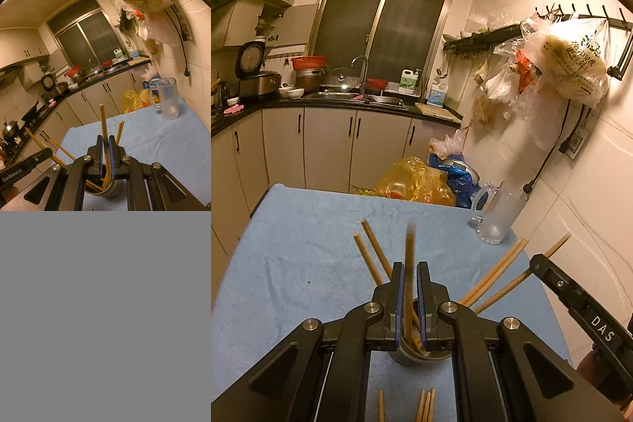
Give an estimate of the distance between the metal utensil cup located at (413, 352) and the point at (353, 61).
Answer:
Approx. 189.9 centimeters
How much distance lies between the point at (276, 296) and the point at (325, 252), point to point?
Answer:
Approx. 12.9 centimeters
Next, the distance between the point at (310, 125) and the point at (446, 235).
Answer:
Approx. 121.0 centimeters
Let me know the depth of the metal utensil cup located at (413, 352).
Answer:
Approx. 17.5 centimeters
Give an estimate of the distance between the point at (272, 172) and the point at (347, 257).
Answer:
Approx. 144.1 centimeters
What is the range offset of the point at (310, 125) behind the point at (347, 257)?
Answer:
Approx. 76.2 centimeters
